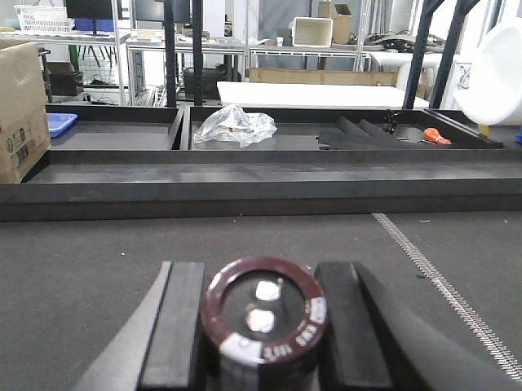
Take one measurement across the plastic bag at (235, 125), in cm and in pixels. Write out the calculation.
True span ≈ 28.3 cm
Opposite edges: (204, 122), (276, 130)
Span in pixels = √((276 − 204)² + (130 − 122)²) = 72 px
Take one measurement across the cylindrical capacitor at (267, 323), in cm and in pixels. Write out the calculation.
True span ≈ 2.8 cm
Opposite edges: (202, 323), (326, 323)
Span in pixels = 326 − 202 = 124 px
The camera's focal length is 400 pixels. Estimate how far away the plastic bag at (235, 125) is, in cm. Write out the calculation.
Depth = focal length × true span / span in pixels = 400 × 28.3 / 72 = 157.2 cm
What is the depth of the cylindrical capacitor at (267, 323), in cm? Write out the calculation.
Depth = focal length × true span / span in pixels = 400 × 2.8 / 124 = 9.0 cm
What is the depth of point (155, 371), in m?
0.080
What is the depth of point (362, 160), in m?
1.101
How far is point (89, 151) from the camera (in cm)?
97.2
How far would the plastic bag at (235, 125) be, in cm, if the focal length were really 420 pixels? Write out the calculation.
Depth = focal length × true span / span in pixels = 420 × 28.3 / 72 = 165.1 cm
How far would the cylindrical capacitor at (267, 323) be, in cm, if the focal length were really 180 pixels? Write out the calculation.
Depth = focal length × true span / span in pixels = 180 × 2.8 / 124 = 4.1 cm
